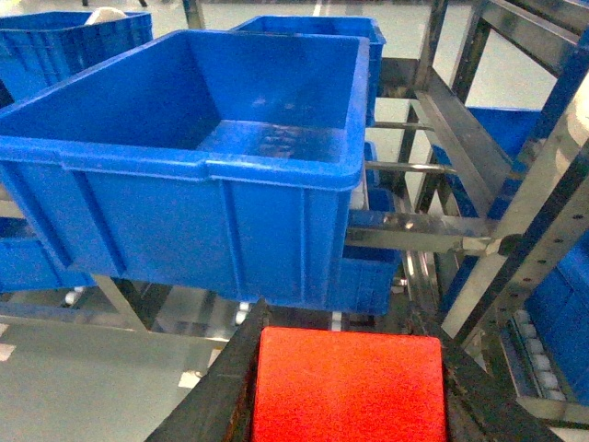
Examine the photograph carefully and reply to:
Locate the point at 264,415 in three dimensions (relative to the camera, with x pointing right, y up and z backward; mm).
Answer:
(-7, -34, -68)

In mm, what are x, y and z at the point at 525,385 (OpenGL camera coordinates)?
(419, -294, -691)

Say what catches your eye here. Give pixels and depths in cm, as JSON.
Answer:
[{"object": "big tub", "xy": [202, 198], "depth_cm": 30.2}]

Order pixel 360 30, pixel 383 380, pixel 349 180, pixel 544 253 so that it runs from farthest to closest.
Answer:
pixel 360 30
pixel 544 253
pixel 349 180
pixel 383 380

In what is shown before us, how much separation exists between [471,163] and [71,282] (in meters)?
0.96

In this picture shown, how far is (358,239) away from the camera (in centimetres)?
50.7

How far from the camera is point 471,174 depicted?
0.65m

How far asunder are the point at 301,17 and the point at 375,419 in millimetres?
1138

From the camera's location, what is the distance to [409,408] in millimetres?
70

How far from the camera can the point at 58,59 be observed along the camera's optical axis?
0.76 m

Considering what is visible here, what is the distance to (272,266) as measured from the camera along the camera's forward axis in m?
0.35

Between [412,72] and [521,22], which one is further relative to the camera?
[412,72]

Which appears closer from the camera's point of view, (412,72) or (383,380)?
(383,380)

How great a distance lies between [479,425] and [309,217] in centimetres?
24.4

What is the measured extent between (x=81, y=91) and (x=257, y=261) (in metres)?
0.30

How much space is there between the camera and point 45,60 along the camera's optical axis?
2.494 feet

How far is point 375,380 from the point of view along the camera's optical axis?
0.223 ft

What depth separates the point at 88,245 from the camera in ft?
1.22
